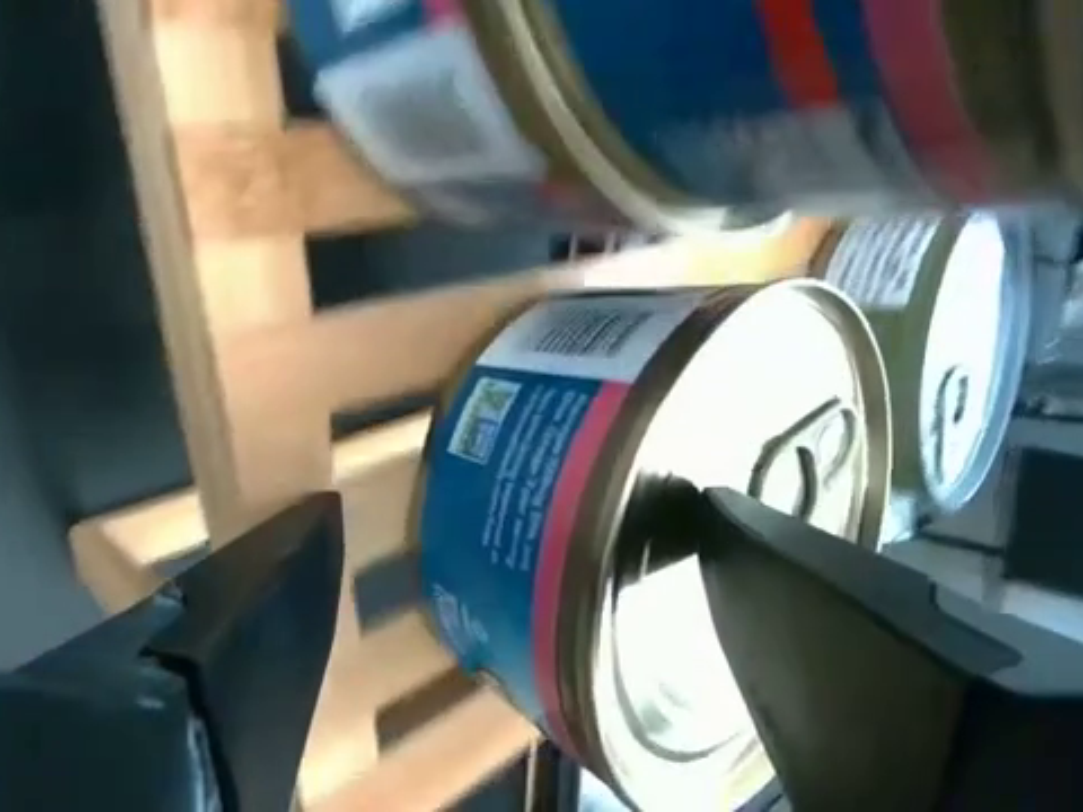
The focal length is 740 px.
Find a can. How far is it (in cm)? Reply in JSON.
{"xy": [707, 386], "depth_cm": 10.3}
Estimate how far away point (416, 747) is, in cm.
13.4
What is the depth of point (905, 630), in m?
0.06
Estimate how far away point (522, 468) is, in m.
0.11
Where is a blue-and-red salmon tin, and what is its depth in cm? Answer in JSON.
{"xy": [784, 100], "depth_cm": 6.4}
